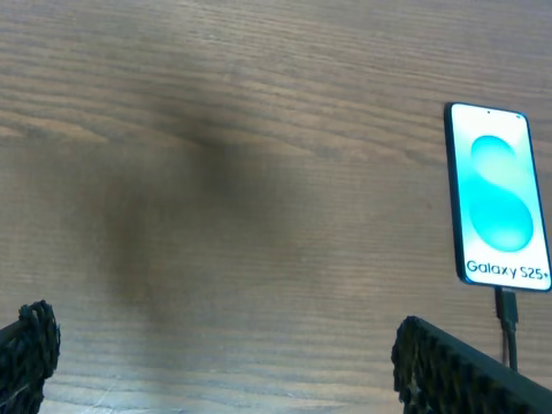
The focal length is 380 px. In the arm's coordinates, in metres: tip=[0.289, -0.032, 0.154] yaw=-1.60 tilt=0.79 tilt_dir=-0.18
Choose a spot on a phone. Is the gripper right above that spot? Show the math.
Phone: pixel (503, 254)
Going straight down, the gripper lands at: (186, 335)
Error right in the image ≈ 0.245 m
Error up in the image ≈ 0.060 m
Image right, in the arm's axes = (cos(yaw), sin(yaw)) = (cos(-1.60), sin(-1.60)) = (-0.029, -1.000)
Image up, in the arm's axes = (-sin(yaw), cos(yaw)) = (1.000, -0.029)
Move = error right * image right + error up * image up = 0.245 * (-0.029, -1.000) + 0.060 * (1.000, -0.029) = (0.053, -0.247) m
Target = tip + move = (0.289, -0.032) + (0.053, -0.247) = (0.342, -0.279) m
Distance to move = sqrt(0.053^2 + (-0.247)^2) = 0.253 m
Lined up (within 0.02 m)? 0.253 >= 0.02, so no
